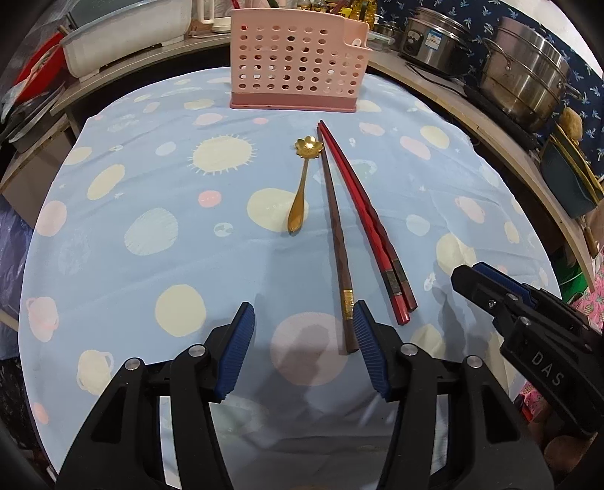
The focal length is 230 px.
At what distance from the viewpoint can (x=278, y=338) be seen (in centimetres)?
12.9

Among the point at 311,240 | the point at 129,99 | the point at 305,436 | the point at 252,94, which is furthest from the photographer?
the point at 129,99

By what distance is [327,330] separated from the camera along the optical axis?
0.443ft

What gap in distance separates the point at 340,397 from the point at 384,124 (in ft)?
1.081

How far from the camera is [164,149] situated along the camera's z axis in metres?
0.208

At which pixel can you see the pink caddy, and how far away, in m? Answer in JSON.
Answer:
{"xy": [296, 62], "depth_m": 0.224}

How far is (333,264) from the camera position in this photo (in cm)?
16.0

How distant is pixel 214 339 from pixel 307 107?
0.989 feet

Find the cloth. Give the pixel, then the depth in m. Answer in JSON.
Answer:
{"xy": [151, 181], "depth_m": 0.182}

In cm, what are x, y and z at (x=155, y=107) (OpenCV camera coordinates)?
(-23.3, -21.8, 26.5)

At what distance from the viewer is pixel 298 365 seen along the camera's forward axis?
0.399 ft

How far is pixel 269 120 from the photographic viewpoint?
0.254 meters

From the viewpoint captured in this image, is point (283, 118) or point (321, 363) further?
point (283, 118)

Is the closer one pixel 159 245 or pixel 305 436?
pixel 305 436

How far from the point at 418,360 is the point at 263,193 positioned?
0.535ft

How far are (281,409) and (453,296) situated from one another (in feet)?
0.495

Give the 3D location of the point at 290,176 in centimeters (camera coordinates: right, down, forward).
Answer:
(-1.1, -6.2, 20.2)

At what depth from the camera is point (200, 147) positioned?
21.3 centimetres

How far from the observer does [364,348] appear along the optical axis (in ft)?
0.310
